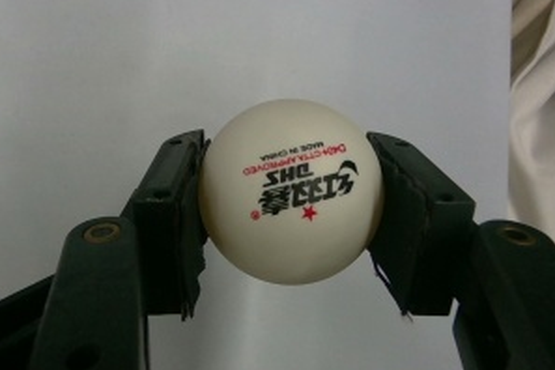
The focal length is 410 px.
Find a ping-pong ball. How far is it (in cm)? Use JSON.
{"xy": [292, 187], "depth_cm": 6.3}
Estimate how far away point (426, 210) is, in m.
0.067
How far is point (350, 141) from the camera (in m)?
0.068
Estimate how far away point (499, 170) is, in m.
0.189
